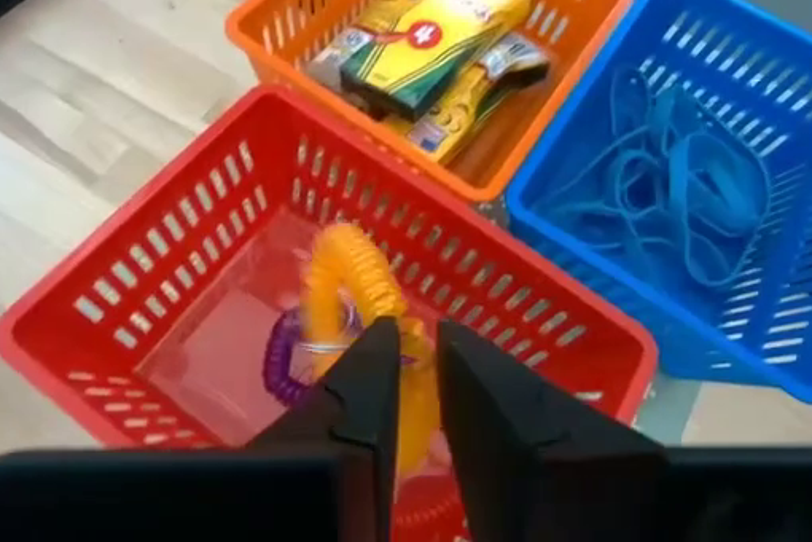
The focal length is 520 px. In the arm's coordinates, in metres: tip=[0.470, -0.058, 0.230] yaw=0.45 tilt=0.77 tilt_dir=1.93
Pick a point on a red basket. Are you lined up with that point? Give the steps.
Red basket: at (169, 313)
Going straight down, the gripper lands at: (357, 433)
Gap right in the picture ≈ -0.078 m
Gap up in the picture ≈ 0.028 m
Picture right, in the arm's axes = (cos(yaw), sin(yaw)) = (cos(0.45), sin(0.45)) = (0.900, 0.435)
Picture up, in the arm's axes = (-sin(yaw), cos(yaw)) = (-0.435, 0.900)
Move = gap right * picture right + gap up * picture up = -0.078 * (0.900, 0.435) + 0.028 * (-0.435, 0.900) = (-0.082, -0.009) m
New position = tip + move = (0.470, -0.058) + (-0.082, -0.009) = (0.388, -0.067) m
Distance to move = sqrt((-0.082)^2 + (-0.009)^2) = 0.082 m
Lined up (within 0.02 m)? 0.082 >= 0.02, so no
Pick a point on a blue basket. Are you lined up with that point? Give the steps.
Blue basket: at (694, 176)
Going straight down, the gripper lands at: (357, 433)
Gap right in the picture ≈ 0.140 m
Gap up in the picture ≈ 0.098 m
Picture right, in the arm's axes = (cos(yaw), sin(yaw)) = (cos(0.45), sin(0.45)) = (0.900, 0.435)
Picture up, in the arm's axes = (-sin(yaw), cos(yaw)) = (-0.435, 0.900)
Move = gap right * picture right + gap up * picture up = 0.140 * (0.900, 0.435) + 0.098 * (-0.435, 0.900) = (0.083, 0.149) m
New position = tip + move = (0.470, -0.058) + (0.083, 0.149) = (0.553, 0.091) m
Distance to move = sqrt(0.083^2 + 0.149^2) = 0.171 m
Lined up (within 0.02 m)? 0.171 >= 0.02, so no
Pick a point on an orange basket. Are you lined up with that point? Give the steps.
Orange basket: at (392, 32)
Going straight down, the gripper lands at: (357, 433)
Gap right in the picture ≈ 0.001 m
Gap up in the picture ≈ 0.143 m
Picture right, in the arm's axes = (cos(yaw), sin(yaw)) = (cos(0.45), sin(0.45)) = (0.900, 0.435)
Picture up, in the arm's axes = (-sin(yaw), cos(yaw)) = (-0.435, 0.900)
Move = gap right * picture right + gap up * picture up = 0.001 * (0.900, 0.435) + 0.143 * (-0.435, 0.900) = (-0.061, 0.129) m
New position = tip + move = (0.470, -0.058) + (-0.061, 0.129) = (0.409, 0.071) m
Distance to move = sqrt((-0.061)^2 + 0.129^2) = 0.143 m
Lined up (within 0.02 m)? 0.143 >= 0.02, so no
